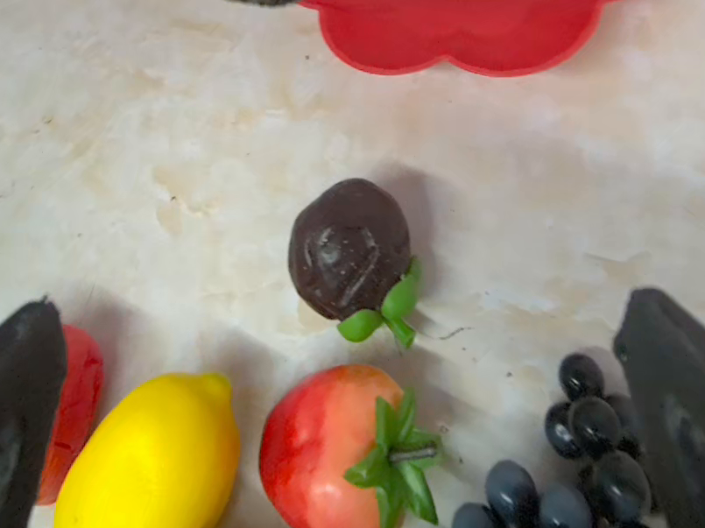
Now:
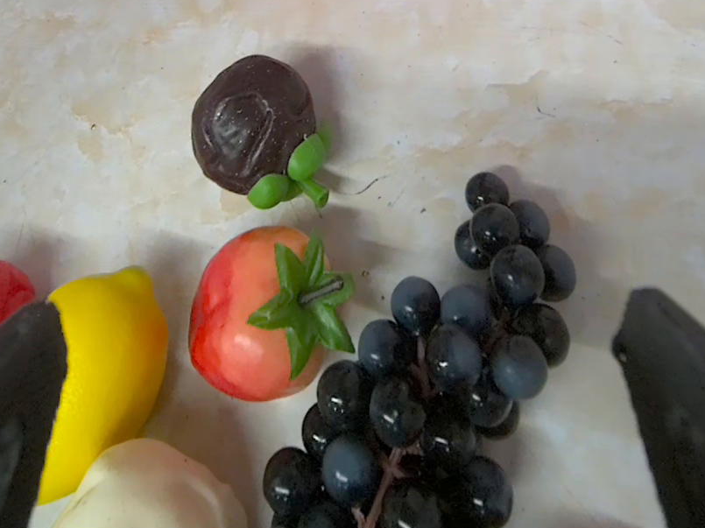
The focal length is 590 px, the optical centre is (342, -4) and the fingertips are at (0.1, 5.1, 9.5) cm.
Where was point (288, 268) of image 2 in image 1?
[385, 423]
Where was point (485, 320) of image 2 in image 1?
out of view
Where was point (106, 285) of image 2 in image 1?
[191, 390]
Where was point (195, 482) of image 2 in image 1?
out of view
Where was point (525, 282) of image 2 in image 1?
[631, 499]
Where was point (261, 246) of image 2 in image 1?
[357, 390]
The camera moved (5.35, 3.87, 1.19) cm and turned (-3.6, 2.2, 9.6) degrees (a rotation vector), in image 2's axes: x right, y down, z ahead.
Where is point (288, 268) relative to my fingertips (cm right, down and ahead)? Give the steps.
Match in image 1: (385, 423)
Lens distortion: small
Corrected for the turn = (385, 423) rotated by (3.6, -2.2, -9.6) degrees = (425, 357)
Disparity in x = 425 - 288 = 137 px
Pixels from centre = 425 - 342 = 83 px
Depth = (focal length · move right - pixels from centre · move ahead) / disparity = (590 · 5.35 - 83 · 1.19) / 137 = (3156.5 - 98.77) / 137 = 3057.73 / 137 = 22.3 cm
Right of the camera ≈ -2.1 cm
Down from the camera ≈ 9.6 cm
Offset = (right, down, depth) - fingertips = (-2.1, 9.6, 22.3) - (0.1, 5.1, 9.5) = (-2.2, 4.5, 12.8) cm
Between the fingers? no
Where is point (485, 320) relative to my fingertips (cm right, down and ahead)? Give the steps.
Match in image 1: out of view, so can't triangulate
Depth ≈ 20.4 cm
Right of the camera ≈ 5.0 cm
Down from the camera ≈ 10.5 cm
Offset = (right, down, depth) - fingertips = (5.0, 10.5, 20.4) - (0.1, 5.1, 9.5) = (4.9, 5.4, 10.9) cm
Between the fingers? no
